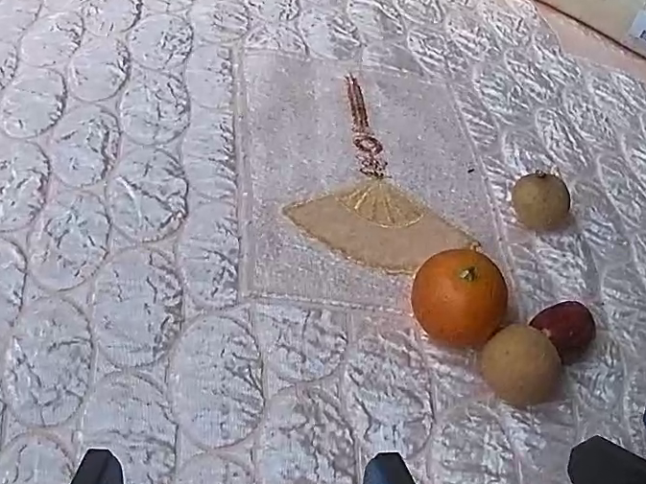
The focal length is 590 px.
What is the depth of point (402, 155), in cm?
23.5
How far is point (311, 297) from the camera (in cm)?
20.2
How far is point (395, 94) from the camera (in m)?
0.253
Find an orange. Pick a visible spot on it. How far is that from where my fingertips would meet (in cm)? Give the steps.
Where the fingertips would meet: at (238, 481), depth ≈ 13.1 cm
Orange: at (458, 287), depth ≈ 17.6 cm
Forward = object depth − fingertip depth = 17.6 − 13.1 = 4.5 cm
Right of the fingertips ≈ 6.9 cm
Down from the fingertips ≈ -4.7 cm
Straight-line distance = √(forward² + right² + down²) = √(4.5² + 6.9² + (-4.7)²) = 9.5 cm
